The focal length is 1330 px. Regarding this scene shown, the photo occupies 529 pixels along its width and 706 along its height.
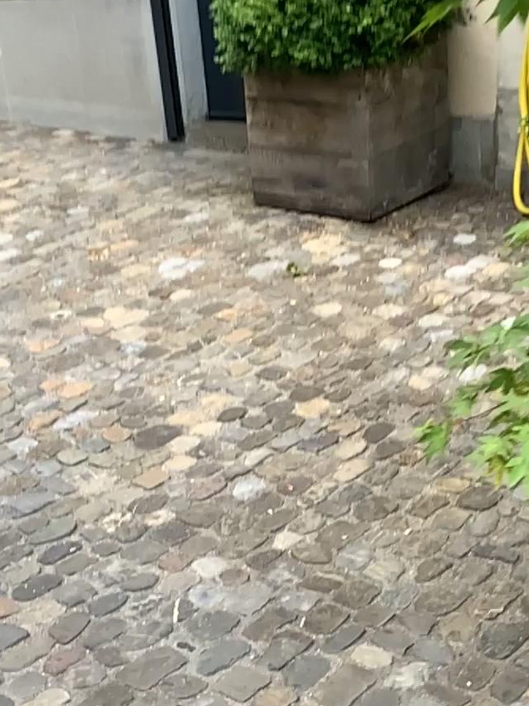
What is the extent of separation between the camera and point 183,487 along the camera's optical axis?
321cm

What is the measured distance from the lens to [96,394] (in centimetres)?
378

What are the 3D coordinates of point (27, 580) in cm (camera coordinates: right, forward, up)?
(-52, 285, -50)

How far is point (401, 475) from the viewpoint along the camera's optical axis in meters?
3.18

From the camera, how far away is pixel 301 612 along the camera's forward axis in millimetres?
2654

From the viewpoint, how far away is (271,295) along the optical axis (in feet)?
14.6

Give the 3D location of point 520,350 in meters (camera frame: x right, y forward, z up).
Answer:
(0.24, 1.24, 0.00)

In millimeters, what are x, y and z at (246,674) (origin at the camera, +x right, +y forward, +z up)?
(-36, 2474, -610)

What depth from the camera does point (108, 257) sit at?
4.91 meters

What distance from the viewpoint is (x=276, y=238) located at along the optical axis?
5000mm

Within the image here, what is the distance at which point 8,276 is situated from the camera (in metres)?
4.78

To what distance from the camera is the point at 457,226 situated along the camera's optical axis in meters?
4.97
